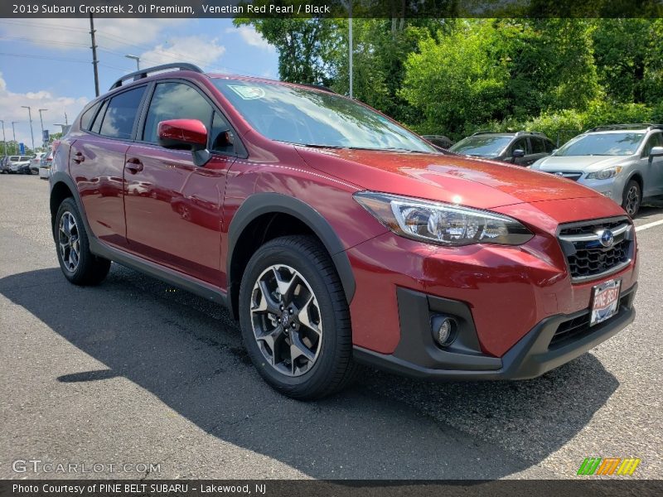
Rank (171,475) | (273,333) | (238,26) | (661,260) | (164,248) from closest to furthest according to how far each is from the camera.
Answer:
1. (171,475)
2. (273,333)
3. (164,248)
4. (661,260)
5. (238,26)

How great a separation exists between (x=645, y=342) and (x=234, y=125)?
2979mm

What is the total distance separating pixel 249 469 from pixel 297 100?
2.32 meters

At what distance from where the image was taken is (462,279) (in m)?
2.12

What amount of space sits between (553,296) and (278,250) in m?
1.28

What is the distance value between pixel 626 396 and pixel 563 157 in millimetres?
7292

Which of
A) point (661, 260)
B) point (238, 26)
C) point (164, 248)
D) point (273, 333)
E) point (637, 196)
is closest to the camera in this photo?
point (273, 333)

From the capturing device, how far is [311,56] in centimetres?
3538

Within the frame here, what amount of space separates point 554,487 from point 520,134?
10.6 m

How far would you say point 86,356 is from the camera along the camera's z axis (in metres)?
3.24

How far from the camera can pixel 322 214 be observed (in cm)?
245

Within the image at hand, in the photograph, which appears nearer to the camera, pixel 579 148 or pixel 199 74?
pixel 199 74

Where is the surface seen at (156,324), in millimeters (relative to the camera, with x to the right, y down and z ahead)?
(-1263, 547, 3844)

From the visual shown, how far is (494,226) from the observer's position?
220cm

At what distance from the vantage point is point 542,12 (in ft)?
68.6

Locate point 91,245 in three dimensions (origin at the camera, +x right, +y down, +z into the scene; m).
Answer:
(-1.98, -0.02, 4.41)

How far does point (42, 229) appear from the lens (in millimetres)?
8250

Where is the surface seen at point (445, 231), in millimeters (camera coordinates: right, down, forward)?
(466, -70, 2182)

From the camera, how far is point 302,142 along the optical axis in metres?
3.01

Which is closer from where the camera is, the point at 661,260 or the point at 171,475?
the point at 171,475

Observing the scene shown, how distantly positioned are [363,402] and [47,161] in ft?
80.1

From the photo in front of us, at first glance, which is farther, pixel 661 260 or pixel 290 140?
pixel 661 260

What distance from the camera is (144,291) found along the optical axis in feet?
15.5
